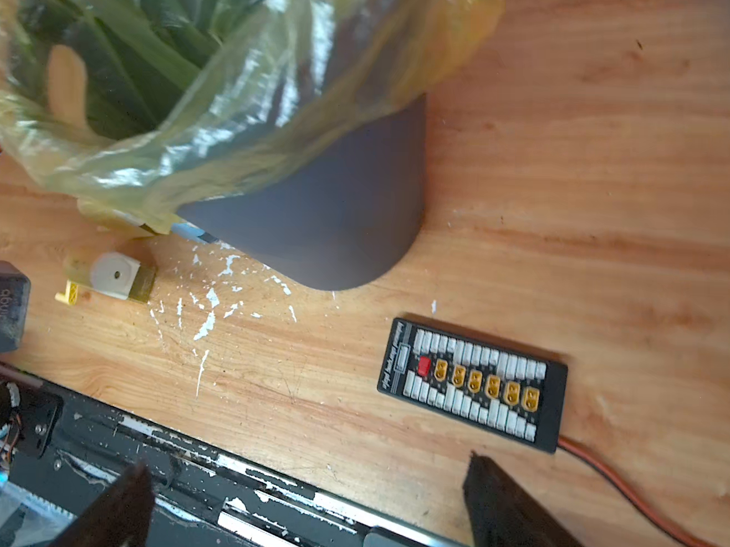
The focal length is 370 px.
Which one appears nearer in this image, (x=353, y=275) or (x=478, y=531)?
(x=478, y=531)

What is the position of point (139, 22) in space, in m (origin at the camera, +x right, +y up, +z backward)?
(-0.157, 0.163, -0.234)

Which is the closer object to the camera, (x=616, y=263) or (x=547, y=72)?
(x=616, y=263)

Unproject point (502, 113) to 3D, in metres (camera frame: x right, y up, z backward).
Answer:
(0.138, 0.156, -0.413)

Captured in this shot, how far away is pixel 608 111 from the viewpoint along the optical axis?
1.285 feet

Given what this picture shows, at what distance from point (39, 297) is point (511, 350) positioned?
2.074 feet

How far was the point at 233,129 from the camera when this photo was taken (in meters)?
0.123

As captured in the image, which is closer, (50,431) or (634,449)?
(634,449)

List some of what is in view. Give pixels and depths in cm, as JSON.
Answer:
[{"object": "yellow sharpener", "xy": [114, 279], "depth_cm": 39.0}]

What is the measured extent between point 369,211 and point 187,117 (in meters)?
0.155

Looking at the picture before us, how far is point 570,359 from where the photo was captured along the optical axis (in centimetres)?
34.6

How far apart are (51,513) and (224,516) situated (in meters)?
0.241

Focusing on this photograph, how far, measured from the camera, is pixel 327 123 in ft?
0.464

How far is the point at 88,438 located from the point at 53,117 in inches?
16.19

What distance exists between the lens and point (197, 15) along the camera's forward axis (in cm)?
26.3

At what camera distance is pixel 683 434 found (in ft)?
1.052

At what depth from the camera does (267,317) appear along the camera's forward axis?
1.345 ft

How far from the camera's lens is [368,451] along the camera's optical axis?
0.357m
